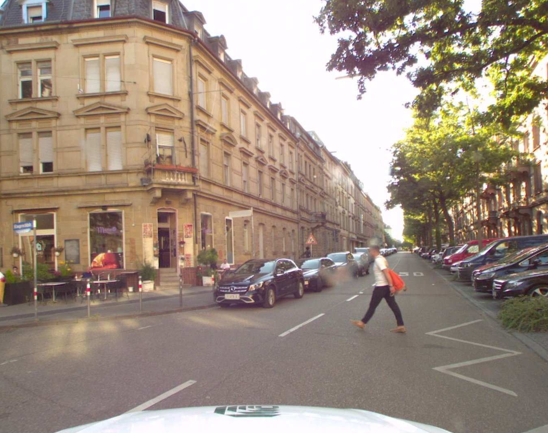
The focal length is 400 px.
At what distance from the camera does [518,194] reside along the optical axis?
42105 mm

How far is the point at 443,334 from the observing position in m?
7.48

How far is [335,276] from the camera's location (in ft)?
62.2

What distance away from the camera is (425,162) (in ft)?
67.2

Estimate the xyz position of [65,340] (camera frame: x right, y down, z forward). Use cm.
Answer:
(-432, 251, 761)

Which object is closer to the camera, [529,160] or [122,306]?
[122,306]

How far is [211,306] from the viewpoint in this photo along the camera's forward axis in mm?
12762

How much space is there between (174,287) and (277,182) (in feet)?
56.7

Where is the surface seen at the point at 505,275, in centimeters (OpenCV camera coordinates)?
(604, 157, 1091)

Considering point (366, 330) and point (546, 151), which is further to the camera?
point (546, 151)

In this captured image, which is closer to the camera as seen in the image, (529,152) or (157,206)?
(157,206)

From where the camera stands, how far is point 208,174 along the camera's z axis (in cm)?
2174

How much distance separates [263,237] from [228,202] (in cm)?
712

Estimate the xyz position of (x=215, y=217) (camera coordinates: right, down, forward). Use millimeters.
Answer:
(-3379, 46, 21915)

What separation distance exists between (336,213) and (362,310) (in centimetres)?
4871

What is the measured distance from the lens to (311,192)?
45.4 metres

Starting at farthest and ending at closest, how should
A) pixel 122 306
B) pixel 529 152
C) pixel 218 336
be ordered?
pixel 529 152 > pixel 122 306 > pixel 218 336

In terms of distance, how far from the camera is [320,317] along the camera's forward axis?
31.2 ft

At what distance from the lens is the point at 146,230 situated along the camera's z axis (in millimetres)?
17885

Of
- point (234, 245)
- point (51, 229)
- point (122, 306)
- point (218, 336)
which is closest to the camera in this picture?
point (218, 336)

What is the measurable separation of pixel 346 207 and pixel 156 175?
184ft

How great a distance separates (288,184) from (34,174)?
22.2m

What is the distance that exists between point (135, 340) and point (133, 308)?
15.8ft
